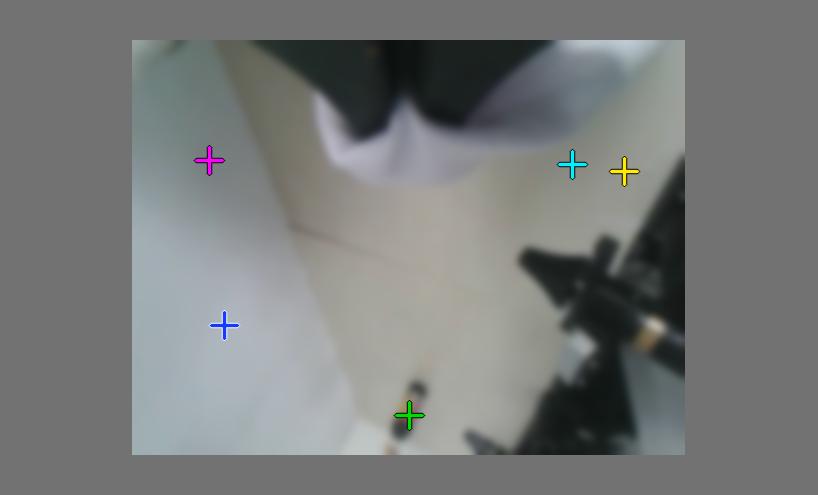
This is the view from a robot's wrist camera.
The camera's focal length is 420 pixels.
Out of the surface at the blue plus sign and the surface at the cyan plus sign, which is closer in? The surface at the cyan plus sign, it seems.
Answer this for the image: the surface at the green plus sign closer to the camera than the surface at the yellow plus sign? no
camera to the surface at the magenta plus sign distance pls Looks like 76 cm.
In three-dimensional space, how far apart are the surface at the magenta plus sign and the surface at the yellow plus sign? Straight line: 67 cm.
